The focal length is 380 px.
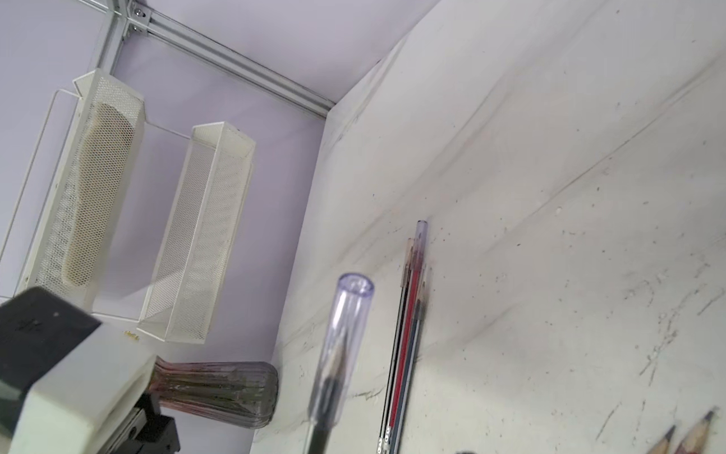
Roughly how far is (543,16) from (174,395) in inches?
25.48

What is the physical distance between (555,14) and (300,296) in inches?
20.32

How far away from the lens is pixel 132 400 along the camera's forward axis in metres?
0.128

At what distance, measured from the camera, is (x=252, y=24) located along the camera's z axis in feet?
2.242

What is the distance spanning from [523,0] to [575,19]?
0.245 ft

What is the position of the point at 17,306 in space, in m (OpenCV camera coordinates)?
(-0.109, 0.024, 0.118)

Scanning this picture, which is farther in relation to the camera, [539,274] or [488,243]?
[488,243]

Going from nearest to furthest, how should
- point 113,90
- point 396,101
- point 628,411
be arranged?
point 628,411, point 396,101, point 113,90

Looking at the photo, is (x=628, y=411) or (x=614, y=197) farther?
(x=614, y=197)

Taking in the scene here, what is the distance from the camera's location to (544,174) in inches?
10.34

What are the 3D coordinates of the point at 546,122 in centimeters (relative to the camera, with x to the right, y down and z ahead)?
(13.1, -6.8, 27.6)

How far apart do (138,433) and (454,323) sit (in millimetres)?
220

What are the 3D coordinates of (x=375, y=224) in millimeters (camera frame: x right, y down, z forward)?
(16, -2, 471)

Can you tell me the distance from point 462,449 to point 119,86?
622 mm

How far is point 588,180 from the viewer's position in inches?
9.14

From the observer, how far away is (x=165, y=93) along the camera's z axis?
724mm

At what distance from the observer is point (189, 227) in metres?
0.653

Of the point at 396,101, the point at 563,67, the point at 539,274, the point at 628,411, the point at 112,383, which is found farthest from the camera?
the point at 396,101

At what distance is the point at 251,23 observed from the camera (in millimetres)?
684

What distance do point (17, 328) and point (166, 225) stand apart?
0.618m

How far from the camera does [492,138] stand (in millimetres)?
323

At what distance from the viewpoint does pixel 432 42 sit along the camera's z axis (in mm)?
474
